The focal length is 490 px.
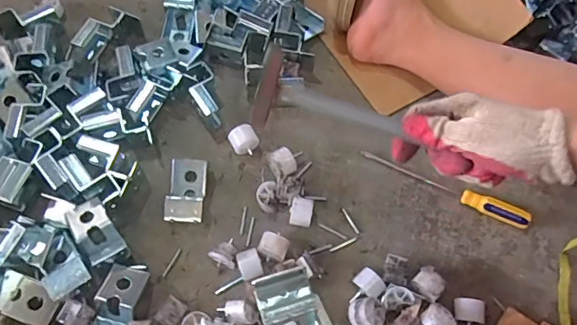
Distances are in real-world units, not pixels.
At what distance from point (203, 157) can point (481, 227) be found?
0.371m

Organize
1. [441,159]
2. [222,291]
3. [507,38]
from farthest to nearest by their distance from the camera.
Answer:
[507,38], [222,291], [441,159]

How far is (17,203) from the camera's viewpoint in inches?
23.15

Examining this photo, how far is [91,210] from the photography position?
1.958 feet

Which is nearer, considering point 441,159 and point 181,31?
point 441,159

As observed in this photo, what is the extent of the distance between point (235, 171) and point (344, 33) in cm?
26.8

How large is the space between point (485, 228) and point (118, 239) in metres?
0.459

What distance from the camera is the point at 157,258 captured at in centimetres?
59.2

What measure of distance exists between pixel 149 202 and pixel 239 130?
148mm

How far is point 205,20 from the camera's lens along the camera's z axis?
28.03 inches

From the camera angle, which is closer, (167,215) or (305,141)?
(167,215)

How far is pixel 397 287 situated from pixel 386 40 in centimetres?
33.6

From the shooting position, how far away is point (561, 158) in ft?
1.241

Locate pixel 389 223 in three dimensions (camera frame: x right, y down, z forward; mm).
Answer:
(129, 78, 622)

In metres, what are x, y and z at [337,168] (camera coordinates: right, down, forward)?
(0.065, 0.008, 0.652)

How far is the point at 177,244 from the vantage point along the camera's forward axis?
60.0 centimetres

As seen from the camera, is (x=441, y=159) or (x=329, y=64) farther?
(x=329, y=64)

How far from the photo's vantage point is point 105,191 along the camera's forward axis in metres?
0.609

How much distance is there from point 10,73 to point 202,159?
28.6cm

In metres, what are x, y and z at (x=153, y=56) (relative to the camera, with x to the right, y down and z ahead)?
(-0.187, -0.147, 0.672)

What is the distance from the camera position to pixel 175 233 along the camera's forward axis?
60.5 cm

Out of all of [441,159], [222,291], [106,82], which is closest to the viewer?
[441,159]

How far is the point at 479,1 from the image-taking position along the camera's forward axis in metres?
0.697
